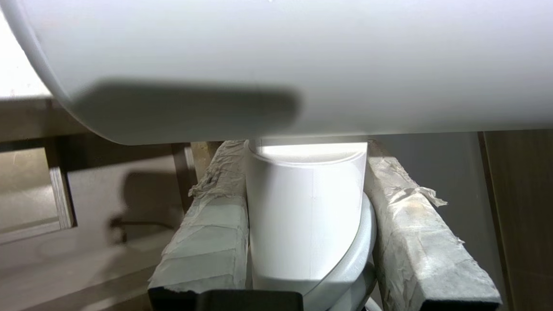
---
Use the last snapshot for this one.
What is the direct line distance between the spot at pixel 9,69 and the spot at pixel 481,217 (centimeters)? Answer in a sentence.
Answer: I get 125.4 cm.
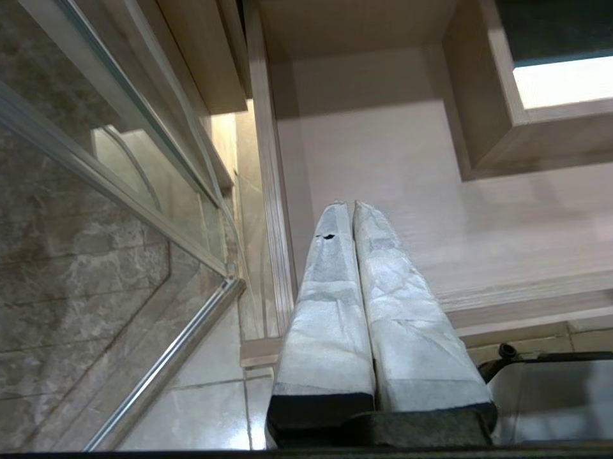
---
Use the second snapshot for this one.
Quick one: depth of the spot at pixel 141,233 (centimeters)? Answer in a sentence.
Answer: Its depth is about 71.9 cm.
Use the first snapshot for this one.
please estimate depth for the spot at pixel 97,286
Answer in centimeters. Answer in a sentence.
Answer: Its depth is about 70.9 cm.
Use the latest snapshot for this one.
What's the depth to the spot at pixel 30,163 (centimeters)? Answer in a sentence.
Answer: The camera is 75.3 cm from the spot at pixel 30,163.
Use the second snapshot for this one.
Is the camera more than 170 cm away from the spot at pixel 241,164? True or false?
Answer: False
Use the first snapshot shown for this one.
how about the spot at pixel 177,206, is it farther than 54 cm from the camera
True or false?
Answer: True
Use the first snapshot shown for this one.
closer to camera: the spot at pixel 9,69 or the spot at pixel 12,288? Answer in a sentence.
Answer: The nearer one is the spot at pixel 9,69.
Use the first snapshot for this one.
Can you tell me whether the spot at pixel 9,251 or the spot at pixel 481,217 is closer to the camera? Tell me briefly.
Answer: The spot at pixel 9,251, by the look of it.
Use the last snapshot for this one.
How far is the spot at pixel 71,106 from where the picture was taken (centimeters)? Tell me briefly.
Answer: About 28.9 cm.
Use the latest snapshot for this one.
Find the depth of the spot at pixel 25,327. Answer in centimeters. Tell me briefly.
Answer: 66.5 cm or so.
